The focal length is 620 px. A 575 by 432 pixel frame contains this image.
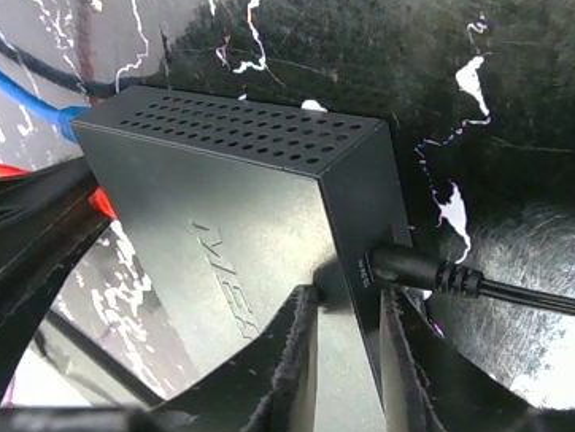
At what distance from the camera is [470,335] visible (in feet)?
0.524

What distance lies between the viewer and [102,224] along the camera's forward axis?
0.791 feet

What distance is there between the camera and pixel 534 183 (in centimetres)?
11.8

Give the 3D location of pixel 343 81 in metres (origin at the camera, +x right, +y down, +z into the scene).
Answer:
(0.013, -0.030, 0.139)

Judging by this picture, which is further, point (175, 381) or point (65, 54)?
point (175, 381)

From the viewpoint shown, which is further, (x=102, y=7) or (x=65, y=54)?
(x=65, y=54)

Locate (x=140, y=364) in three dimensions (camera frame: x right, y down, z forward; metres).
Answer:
(-0.093, 0.095, 0.408)

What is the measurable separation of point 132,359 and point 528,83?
0.355m

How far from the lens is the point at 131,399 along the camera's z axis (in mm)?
478

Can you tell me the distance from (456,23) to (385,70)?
2.1cm

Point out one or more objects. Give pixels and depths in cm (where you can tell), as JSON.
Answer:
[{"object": "switch box", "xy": [239, 226], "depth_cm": 15.7}, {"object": "black power cord", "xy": [526, 294]}]

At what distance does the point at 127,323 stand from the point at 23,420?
1.136ft

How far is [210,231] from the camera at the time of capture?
0.169 meters

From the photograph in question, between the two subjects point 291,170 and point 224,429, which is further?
point 291,170

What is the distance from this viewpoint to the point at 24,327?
0.212 meters

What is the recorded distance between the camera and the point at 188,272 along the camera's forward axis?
19.6 cm

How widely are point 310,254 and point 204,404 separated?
65mm

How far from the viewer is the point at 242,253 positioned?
0.536 feet
